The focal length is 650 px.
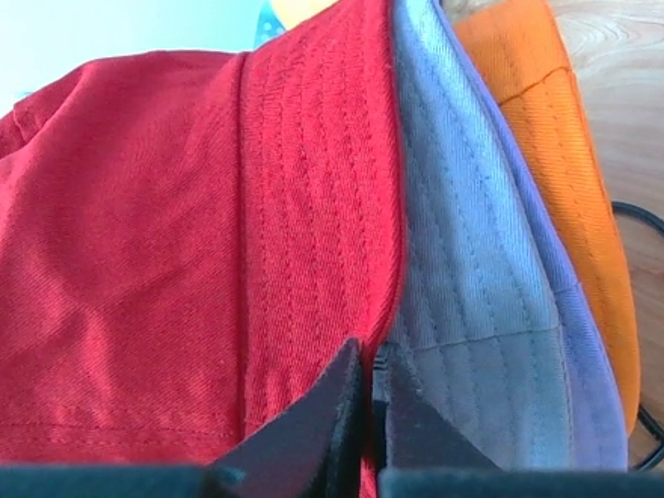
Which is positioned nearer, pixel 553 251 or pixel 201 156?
pixel 553 251

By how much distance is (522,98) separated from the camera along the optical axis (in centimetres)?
16.3

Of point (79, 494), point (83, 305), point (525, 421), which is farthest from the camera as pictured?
point (83, 305)

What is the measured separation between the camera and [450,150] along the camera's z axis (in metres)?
0.153

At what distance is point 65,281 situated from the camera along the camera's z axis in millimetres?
174

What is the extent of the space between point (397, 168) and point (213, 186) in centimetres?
5.3

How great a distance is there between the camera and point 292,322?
15.6cm

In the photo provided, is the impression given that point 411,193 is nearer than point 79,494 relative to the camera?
No

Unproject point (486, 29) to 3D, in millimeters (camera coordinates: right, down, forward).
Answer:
(42, -59, 173)

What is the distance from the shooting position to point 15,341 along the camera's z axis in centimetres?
17.2

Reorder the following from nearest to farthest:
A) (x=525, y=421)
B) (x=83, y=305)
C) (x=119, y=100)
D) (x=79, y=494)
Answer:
(x=79, y=494), (x=525, y=421), (x=83, y=305), (x=119, y=100)

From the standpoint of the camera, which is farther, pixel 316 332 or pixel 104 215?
pixel 104 215

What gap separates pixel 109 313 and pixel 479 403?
0.094m

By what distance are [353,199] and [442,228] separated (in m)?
0.022

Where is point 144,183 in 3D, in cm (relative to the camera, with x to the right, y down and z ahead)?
(-5.0, -1.8, 18.3)

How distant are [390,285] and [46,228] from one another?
0.097m

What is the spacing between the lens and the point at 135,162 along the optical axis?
187mm

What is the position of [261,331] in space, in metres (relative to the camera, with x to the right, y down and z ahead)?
(-0.017, 0.020, 0.160)

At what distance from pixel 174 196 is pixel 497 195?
86 mm

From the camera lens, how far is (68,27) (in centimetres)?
77.0

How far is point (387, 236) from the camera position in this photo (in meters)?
0.146

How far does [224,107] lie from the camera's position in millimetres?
185

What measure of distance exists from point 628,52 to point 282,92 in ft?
0.781
